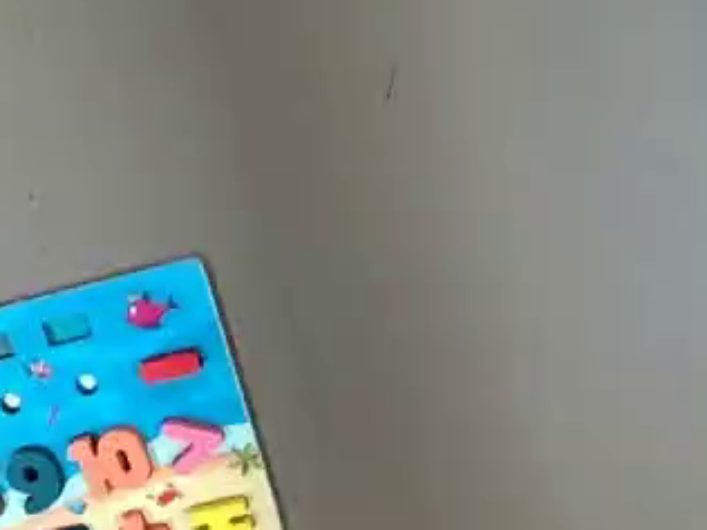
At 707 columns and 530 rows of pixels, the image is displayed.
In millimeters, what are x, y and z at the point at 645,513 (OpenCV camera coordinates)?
(169, 144, 503)

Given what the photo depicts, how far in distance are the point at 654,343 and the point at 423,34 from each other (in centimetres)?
20.7

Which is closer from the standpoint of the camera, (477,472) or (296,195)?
(296,195)

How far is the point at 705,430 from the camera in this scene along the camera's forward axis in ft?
1.62

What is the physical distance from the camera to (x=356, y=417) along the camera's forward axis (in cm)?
48.2

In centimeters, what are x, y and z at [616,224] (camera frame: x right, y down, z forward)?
(13.7, -2.1, 46.6)

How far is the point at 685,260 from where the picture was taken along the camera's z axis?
1.548 feet

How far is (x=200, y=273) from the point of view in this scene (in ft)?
1.49

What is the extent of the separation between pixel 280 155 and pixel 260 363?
0.373ft

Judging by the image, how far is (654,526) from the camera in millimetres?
505

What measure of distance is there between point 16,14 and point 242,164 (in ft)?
0.43

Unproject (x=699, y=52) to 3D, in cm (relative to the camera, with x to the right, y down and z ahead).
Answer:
(17.2, -10.5, 45.0)

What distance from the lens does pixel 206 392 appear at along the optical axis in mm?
470

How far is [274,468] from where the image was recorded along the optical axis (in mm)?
486

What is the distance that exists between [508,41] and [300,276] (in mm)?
158

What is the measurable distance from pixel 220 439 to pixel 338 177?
0.16 meters

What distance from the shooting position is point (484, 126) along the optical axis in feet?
1.48

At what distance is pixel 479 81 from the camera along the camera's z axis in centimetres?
44.6

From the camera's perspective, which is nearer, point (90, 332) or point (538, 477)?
point (90, 332)

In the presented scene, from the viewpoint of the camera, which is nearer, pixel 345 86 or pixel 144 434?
pixel 345 86

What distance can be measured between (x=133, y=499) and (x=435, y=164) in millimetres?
252
